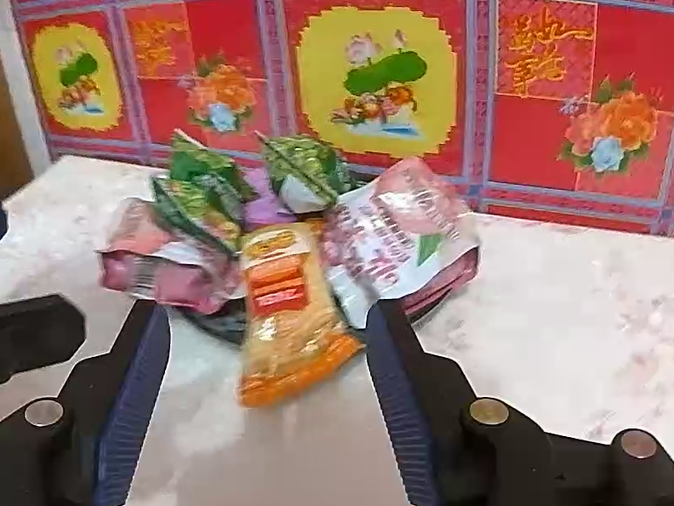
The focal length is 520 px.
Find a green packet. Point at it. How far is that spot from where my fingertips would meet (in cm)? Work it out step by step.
Where the fingertips would meet: at (275, 320), depth ≈ 12.9 cm
Green packet: at (309, 175), depth ≈ 26.0 cm
Ahead = object depth - fingertip depth = 26.0 - 12.9 = 13.1 cm
Right of the fingertips ≈ 1.8 cm
Down from the fingertips ≈ -3.7 cm
Straight-line distance = sqrt(ahead^2 + right^2 + down^2) = sqrt(13.1^2 + 1.8^2 + (-3.7)^2) = 13.7 cm
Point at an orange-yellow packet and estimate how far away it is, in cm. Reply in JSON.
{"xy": [299, 341], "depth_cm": 20.9}
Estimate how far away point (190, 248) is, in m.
0.255
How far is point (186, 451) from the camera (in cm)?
20.4
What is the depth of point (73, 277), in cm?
32.6
